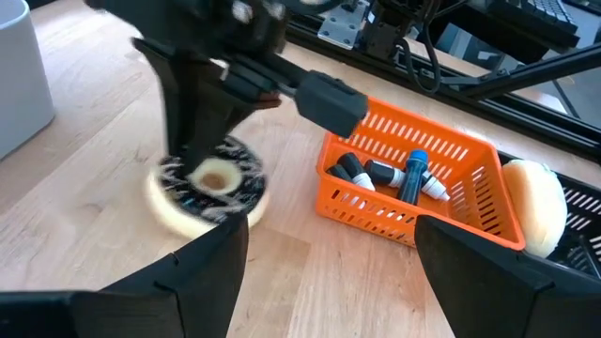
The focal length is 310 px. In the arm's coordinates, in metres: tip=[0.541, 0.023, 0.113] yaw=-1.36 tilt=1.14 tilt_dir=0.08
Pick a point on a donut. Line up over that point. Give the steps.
Donut: pixel (194, 200)
Spot straight below the gripper: (271, 325)
Gap right in the picture ≈ -0.059 m
Gap up in the picture ≈ 0.058 m
Picture right, in the arm's axes = (cos(yaw), sin(yaw)) = (cos(-1.36), sin(-1.36)) = (0.209, -0.978)
Picture up, in the arm's axes = (-sin(yaw), cos(yaw)) = (0.978, 0.209)
Move = gap right × picture right + gap up × picture up = -0.059 × (0.209, -0.978) + 0.058 × (0.978, 0.209) = (0.044, 0.070) m
New position = tip + move = (0.541, 0.023) + (0.044, 0.070) = (0.585, 0.093) m
Distance to move = √(0.044² + 0.070²) = 0.083 m
Lined up already (within 0.02 m)? 0.083 ≥ 0.02, so no
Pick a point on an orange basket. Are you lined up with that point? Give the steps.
Orange basket: pixel (392, 131)
Spot straight below the gripper: (271, 325)
Gap right in the picture ≈ 0.094 m
Gap up in the picture ≈ 0.164 m
Picture right, in the arm's axes = (cos(yaw), sin(yaw)) = (cos(-1.36), sin(-1.36)) = (0.209, -0.978)
Picture up, in the arm's axes = (-sin(yaw), cos(yaw)) = (0.978, 0.209)
Move = gap right × picture right + gap up × picture up = 0.094 × (0.209, -0.978) + 0.164 × (0.978, 0.209) = (0.180, -0.058) m
New position = tip + move = (0.541, 0.023) + (0.180, -0.058) = (0.721, -0.035) m
Distance to move = √(0.180² + (-0.058)²) = 0.189 m
Lined up (within 0.02 m)? 0.189 ≥ 0.02, so no
